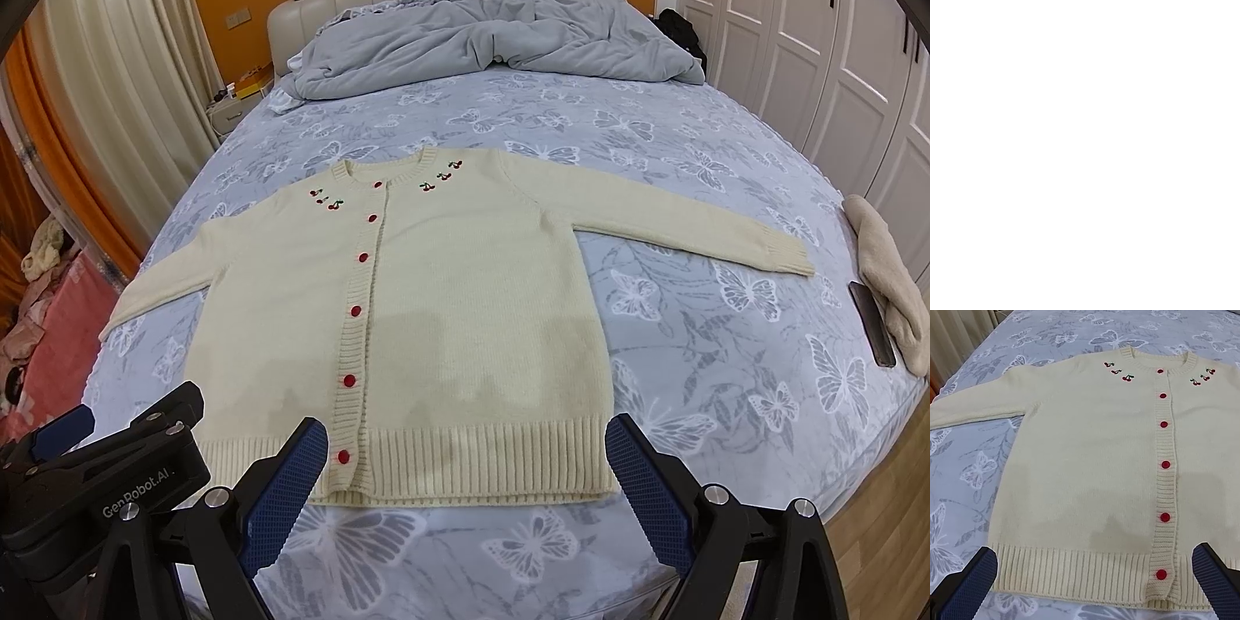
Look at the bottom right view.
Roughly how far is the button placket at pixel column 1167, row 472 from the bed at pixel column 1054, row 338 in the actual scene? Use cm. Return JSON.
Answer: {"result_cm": 53.4}
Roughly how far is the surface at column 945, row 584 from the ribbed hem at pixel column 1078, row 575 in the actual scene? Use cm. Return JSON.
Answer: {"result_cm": 22.4}
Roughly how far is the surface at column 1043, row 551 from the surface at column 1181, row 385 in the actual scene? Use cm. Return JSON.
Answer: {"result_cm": 40.6}
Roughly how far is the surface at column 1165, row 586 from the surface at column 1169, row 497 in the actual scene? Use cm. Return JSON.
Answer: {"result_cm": 12.0}
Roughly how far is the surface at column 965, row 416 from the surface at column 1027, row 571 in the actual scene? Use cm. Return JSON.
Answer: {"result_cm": 35.1}
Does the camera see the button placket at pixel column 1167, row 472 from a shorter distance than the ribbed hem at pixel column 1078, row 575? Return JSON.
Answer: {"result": false}
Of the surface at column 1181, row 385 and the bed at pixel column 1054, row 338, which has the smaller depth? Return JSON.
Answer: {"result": "surface at column 1181, row 385"}
